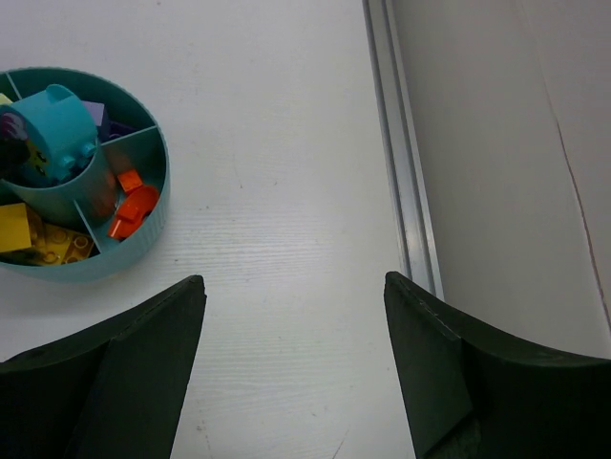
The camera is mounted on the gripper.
Operator: Determine if the end effector, advanced 6 centimetres along its pointing direction, would still be short of the teal bowl seen at <140, 150>. Return a boolean.
Robot: true
Operator: By how much, and which way, is the teal bowl seen at <140, 150> off to the side of the gripper? No need to be exact. Don't use digits.
Robot: left twelve centimetres
